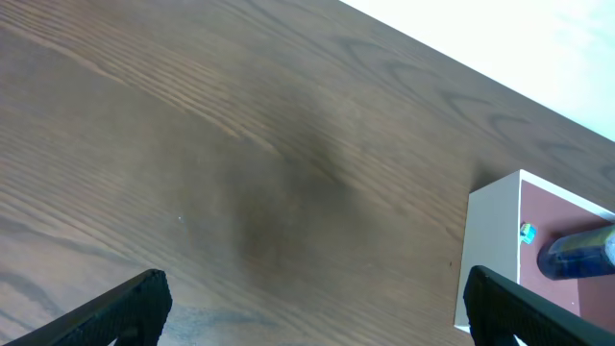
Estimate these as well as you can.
(1) Relative to the TCP, is the bottle @ (578, 258) off to the right?
Solution: yes
(2) Compute the distance along the gripper's forward axis from the finger tips to the bottle @ (578, 258). Give it in inches. Just the number.
Solution: 8.6
